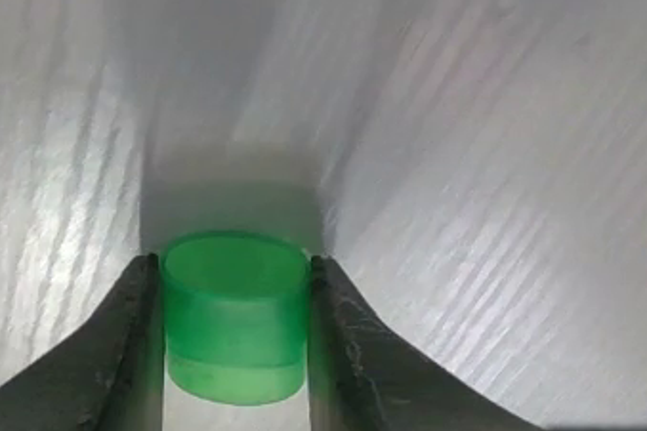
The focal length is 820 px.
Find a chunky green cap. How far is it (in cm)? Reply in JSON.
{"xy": [239, 319], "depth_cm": 12.9}
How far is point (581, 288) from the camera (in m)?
0.161
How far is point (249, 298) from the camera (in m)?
0.128
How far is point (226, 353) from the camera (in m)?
0.133
